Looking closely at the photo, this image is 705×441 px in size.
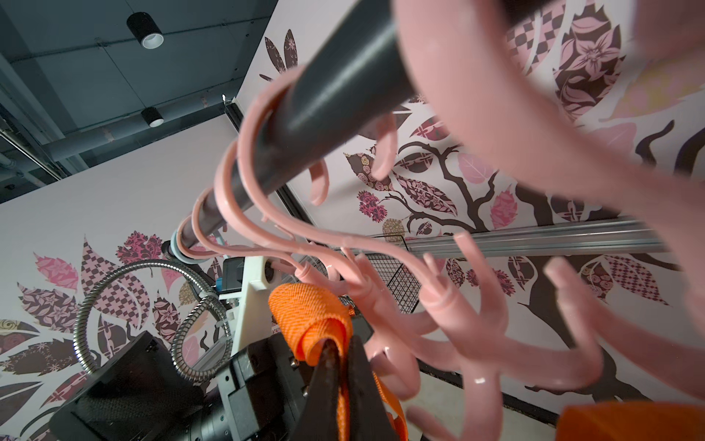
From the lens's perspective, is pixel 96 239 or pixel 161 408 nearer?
pixel 161 408

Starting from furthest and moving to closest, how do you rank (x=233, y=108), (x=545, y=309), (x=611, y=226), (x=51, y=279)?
(x=233, y=108), (x=51, y=279), (x=545, y=309), (x=611, y=226)

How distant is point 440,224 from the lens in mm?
505

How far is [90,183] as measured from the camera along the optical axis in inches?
21.78

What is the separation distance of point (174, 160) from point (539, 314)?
2.956ft

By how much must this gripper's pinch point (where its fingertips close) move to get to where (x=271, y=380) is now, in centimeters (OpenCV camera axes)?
(-5.3, 6.4, 8.6)

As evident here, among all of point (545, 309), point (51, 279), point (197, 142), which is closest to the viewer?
point (545, 309)

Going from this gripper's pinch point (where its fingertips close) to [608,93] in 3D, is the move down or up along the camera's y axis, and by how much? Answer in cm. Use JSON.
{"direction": "up", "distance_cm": 17.1}

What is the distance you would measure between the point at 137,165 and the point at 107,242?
17.9cm

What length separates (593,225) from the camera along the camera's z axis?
33.3 cm

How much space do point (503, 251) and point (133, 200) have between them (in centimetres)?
80.4

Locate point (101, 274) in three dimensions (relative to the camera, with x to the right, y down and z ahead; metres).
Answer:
(-0.532, 0.128, 0.543)

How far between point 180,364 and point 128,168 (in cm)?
58.7

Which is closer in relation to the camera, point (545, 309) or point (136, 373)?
point (136, 373)

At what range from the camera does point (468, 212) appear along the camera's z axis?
0.453m

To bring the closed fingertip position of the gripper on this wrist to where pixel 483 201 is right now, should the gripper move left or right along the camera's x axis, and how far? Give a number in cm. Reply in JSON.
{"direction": "right", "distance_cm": 23.9}

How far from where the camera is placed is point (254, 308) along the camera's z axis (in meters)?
0.219

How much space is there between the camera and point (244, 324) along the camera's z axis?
0.209 meters

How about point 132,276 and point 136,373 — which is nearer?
point 136,373

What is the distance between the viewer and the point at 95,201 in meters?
0.553

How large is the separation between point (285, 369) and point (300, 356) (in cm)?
9.9

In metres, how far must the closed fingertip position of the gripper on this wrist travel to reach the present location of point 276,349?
0.119

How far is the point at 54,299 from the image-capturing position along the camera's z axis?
1.633ft

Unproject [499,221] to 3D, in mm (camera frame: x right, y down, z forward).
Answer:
(269, 15, 426)

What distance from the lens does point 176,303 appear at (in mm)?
609

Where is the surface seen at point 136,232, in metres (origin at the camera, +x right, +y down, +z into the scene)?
(-0.494, 0.046, 0.587)

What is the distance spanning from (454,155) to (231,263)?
14.30 inches
